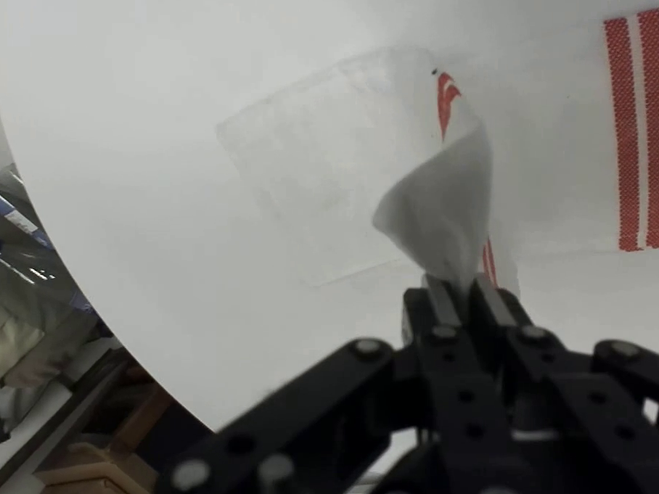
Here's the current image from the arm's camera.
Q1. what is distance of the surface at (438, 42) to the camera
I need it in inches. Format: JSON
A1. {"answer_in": 11.5}

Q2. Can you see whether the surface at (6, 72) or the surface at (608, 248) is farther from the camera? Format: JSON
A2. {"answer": "surface at (6, 72)"}

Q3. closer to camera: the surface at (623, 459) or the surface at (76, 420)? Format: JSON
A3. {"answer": "surface at (623, 459)"}

